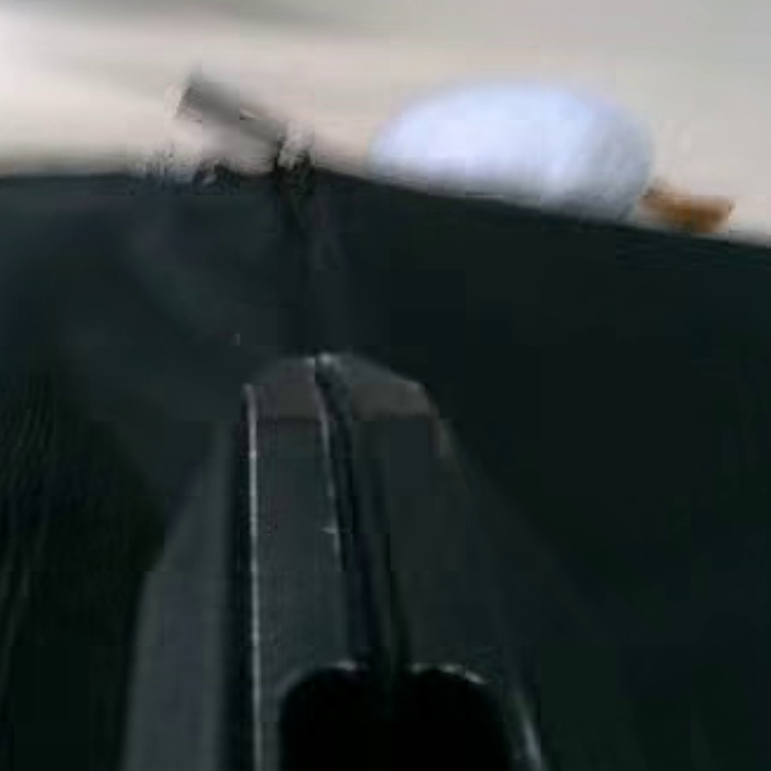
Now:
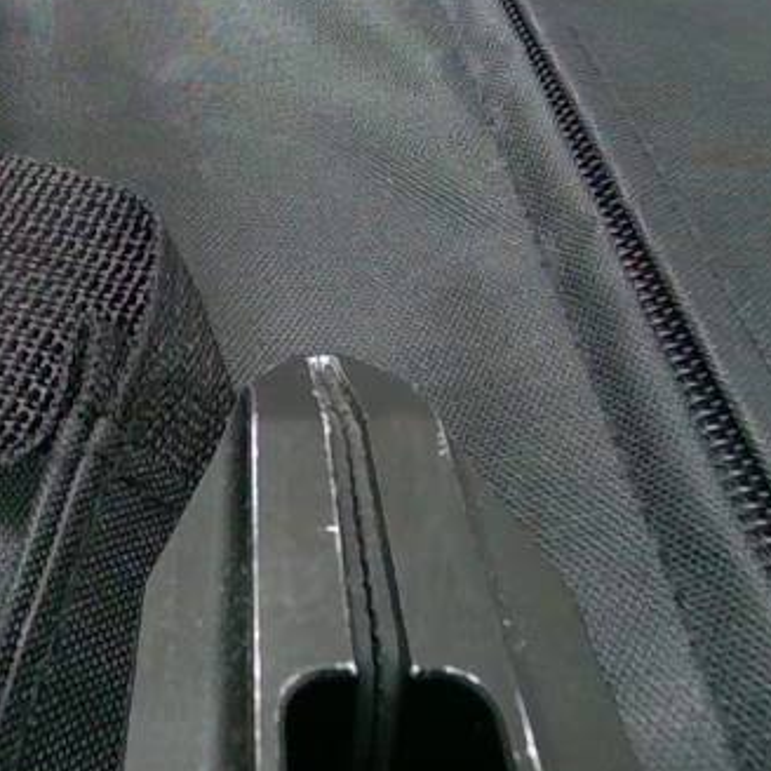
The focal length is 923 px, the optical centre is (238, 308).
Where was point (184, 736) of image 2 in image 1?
on the gripper
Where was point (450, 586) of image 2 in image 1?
on the gripper
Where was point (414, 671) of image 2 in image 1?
on the gripper
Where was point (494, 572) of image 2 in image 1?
on the gripper
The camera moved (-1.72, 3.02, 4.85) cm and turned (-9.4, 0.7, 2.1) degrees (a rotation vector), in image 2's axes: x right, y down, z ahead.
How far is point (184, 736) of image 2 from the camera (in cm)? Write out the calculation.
In image 1: it moves with the camera, so can't triangulate
Depth by eye ~ 5.4 cm
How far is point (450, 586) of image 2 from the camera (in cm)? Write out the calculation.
In image 1: it moves with the camera, so can't triangulate
Depth by eye ~ 6.0 cm
